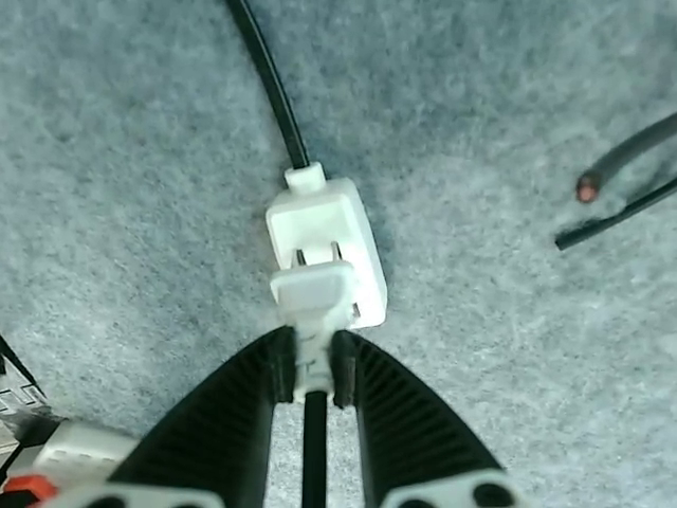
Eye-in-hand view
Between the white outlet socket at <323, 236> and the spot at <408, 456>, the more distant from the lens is the white outlet socket at <323, 236>.
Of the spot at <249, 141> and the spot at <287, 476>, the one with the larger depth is the spot at <287, 476>.
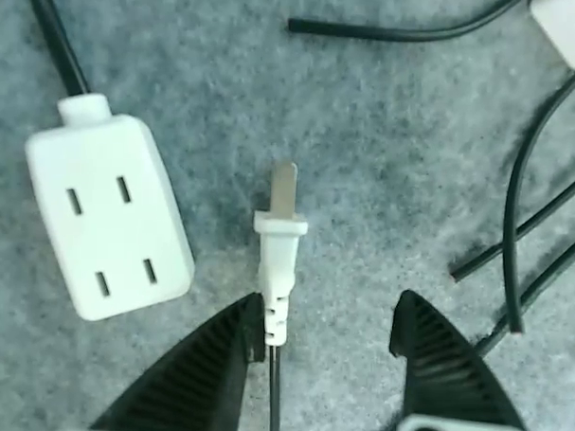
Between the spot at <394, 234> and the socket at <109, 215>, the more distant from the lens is the spot at <394, 234>.
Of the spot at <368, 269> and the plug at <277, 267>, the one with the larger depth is the spot at <368, 269>.
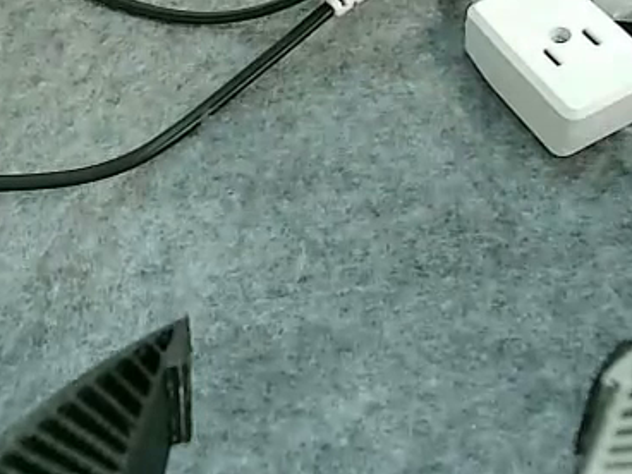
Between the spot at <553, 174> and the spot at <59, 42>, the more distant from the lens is the spot at <59, 42>.
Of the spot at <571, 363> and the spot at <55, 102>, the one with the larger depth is the spot at <55, 102>.
